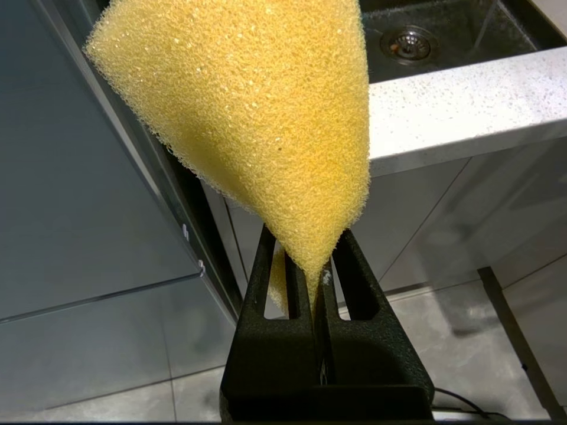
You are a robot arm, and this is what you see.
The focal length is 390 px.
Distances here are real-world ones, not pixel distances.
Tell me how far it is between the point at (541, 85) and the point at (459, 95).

approximately 9.8cm

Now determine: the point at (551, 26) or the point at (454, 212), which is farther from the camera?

the point at (454, 212)

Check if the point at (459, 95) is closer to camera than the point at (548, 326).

yes

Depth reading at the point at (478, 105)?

approximately 42.8cm

